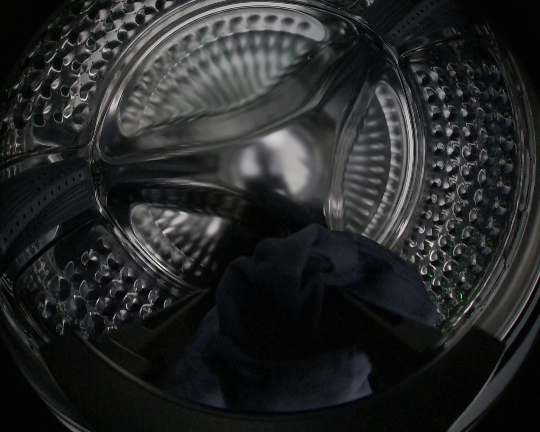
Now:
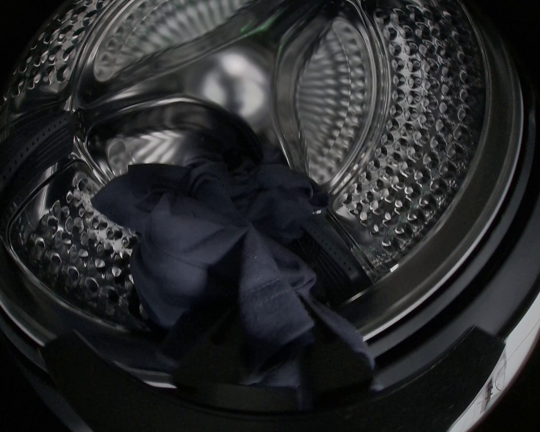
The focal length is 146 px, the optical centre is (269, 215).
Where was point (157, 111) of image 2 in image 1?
[190, 192]
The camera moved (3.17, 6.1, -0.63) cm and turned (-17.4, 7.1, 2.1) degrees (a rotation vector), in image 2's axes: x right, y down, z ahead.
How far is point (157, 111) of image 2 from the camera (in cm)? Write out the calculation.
Same point in image 1: (190, 192)
Lens distortion: too large to triangulate
Depth ~ 11.9 cm
